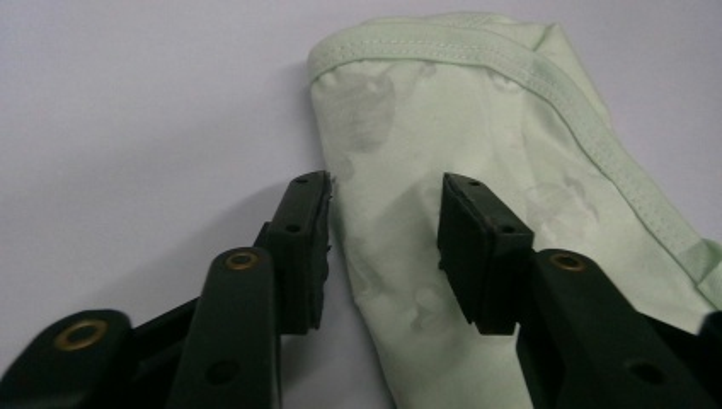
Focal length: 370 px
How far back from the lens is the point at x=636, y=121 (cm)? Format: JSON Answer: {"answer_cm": 17.1}
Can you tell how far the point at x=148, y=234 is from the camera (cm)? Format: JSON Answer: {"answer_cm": 9.4}
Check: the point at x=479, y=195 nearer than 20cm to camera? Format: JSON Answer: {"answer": true}
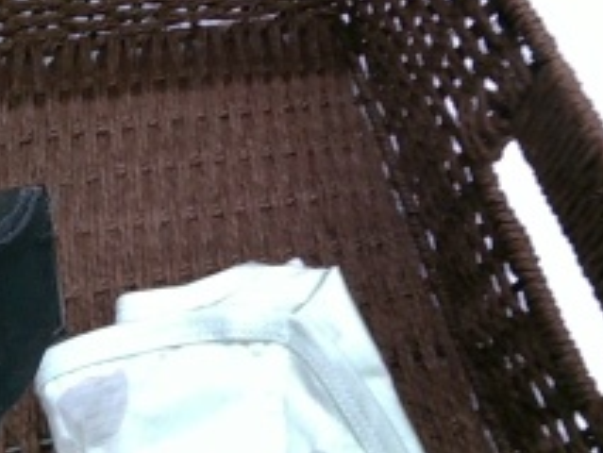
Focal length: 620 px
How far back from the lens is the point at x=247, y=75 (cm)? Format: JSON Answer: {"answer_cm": 30.1}
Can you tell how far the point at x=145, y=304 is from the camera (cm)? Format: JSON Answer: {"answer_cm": 21.7}
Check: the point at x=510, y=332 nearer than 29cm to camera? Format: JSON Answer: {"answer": true}
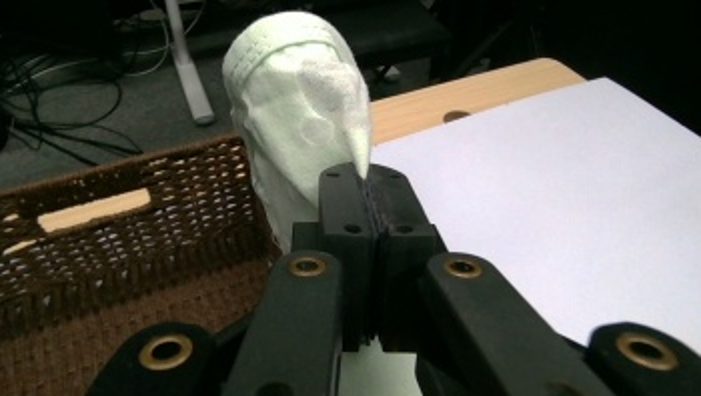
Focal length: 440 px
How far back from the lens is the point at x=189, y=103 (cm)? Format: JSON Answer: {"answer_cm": 157.1}
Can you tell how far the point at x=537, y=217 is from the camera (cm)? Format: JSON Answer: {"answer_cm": 46.5}
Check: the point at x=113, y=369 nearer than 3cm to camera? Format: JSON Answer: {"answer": false}
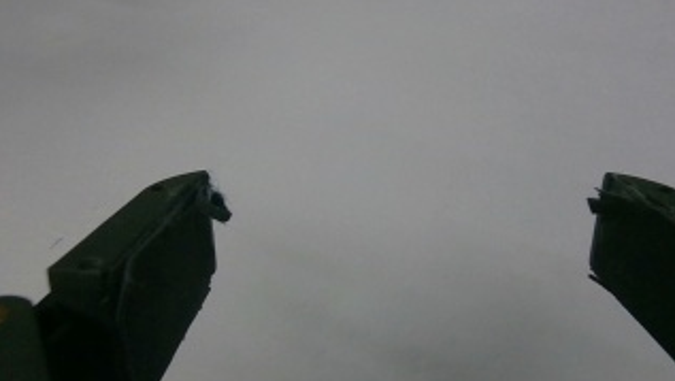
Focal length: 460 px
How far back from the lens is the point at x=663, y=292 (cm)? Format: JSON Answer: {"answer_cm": 7.4}
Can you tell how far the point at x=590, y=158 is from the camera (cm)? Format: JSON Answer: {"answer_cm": 19.2}
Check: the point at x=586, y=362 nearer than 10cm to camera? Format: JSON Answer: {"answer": false}
